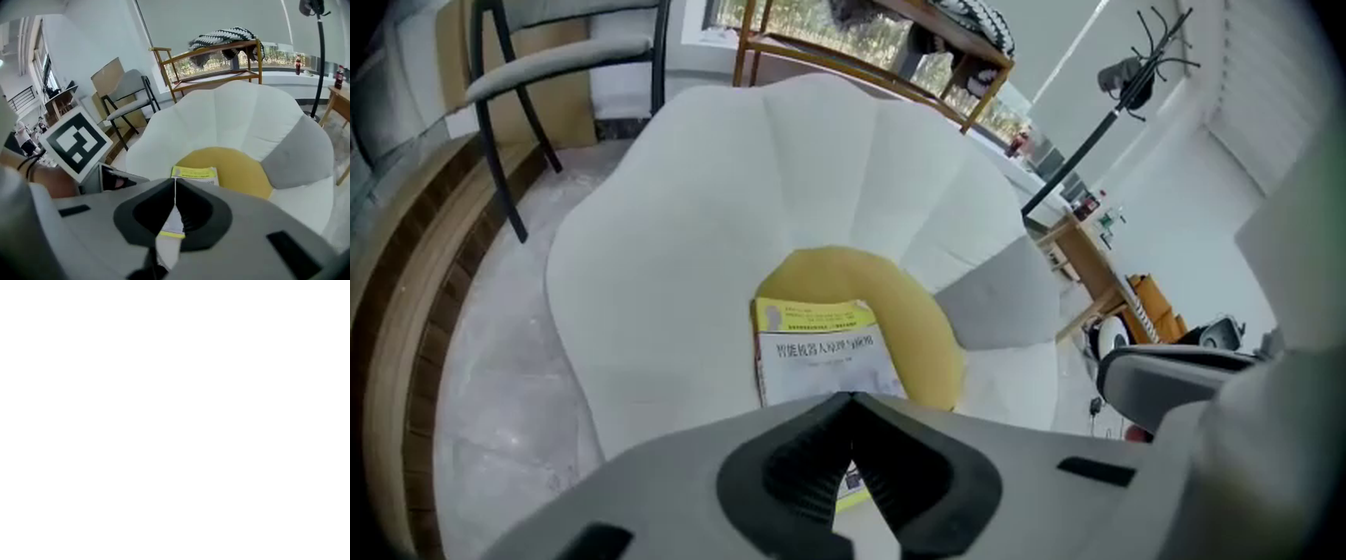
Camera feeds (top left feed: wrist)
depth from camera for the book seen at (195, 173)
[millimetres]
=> 400
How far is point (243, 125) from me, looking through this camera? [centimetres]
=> 43
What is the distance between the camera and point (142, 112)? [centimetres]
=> 129
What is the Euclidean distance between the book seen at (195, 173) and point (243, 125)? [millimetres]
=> 340
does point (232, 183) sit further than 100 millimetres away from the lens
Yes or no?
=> Yes.
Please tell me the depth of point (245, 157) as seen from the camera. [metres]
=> 0.40
